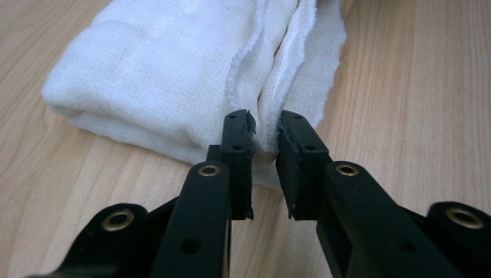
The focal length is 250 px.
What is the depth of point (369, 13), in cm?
17.4
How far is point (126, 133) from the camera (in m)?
0.128
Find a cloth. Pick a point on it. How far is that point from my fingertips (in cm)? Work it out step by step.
Where the fingertips would meet: at (268, 143), depth ≈ 11.2 cm
Cloth: at (173, 61), depth ≈ 11.3 cm
Ahead = object depth - fingertip depth = 11.3 - 11.2 = 0.1 cm
Right of the fingertips ≈ -4.3 cm
Down from the fingertips ≈ -3.7 cm
Total distance = sqrt(ahead^2 + right^2 + down^2) = sqrt(0.1^2 + (-4.3)^2 + (-3.7)^2) = 5.7 cm
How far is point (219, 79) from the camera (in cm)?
11.0
